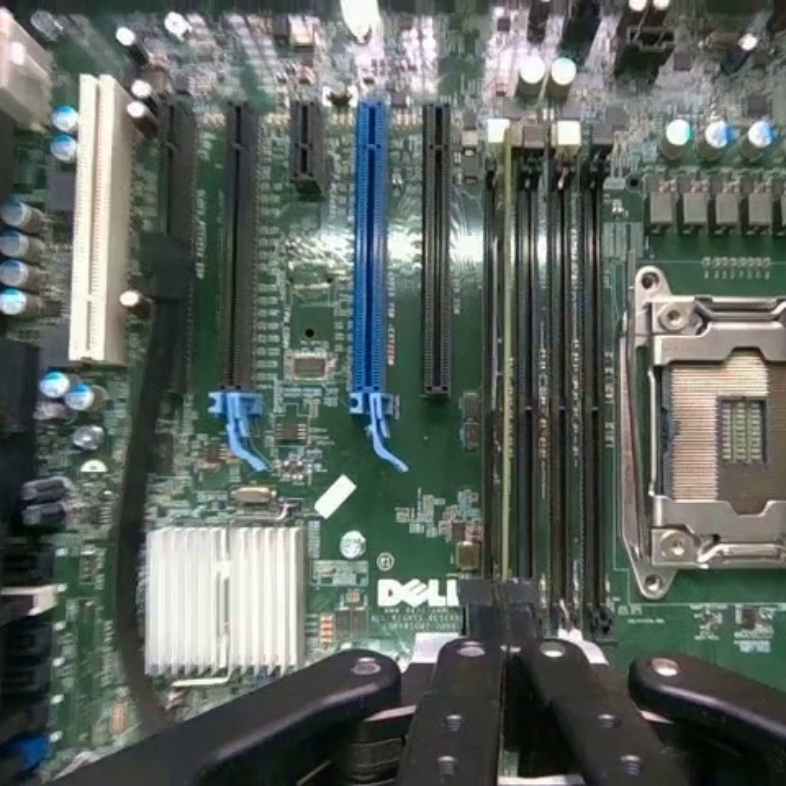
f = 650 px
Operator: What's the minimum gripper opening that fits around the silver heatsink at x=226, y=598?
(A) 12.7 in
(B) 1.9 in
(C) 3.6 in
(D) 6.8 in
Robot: (B) 1.9 in
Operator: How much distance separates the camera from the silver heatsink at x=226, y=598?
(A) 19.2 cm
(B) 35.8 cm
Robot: (A) 19.2 cm
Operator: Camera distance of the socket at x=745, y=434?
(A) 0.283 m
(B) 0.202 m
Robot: (B) 0.202 m
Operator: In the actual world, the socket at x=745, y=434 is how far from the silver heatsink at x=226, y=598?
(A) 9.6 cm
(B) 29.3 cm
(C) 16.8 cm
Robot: (C) 16.8 cm
